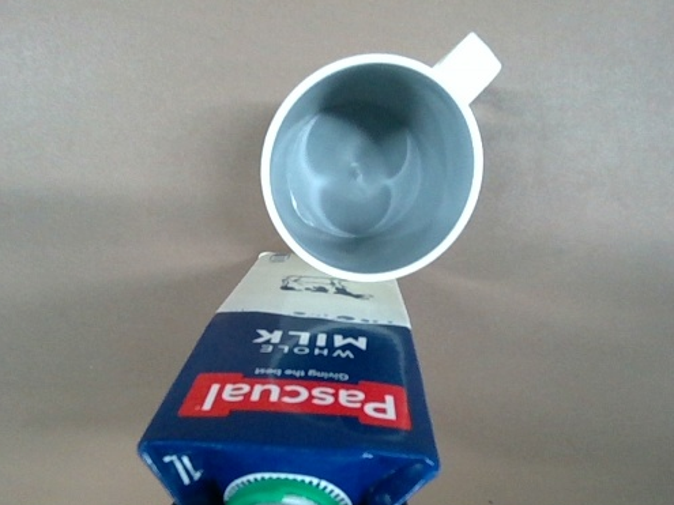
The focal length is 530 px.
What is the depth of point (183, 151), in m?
0.284
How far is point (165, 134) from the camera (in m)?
0.282
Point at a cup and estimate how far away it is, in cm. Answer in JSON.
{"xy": [372, 154], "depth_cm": 27.6}
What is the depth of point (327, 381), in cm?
13.6
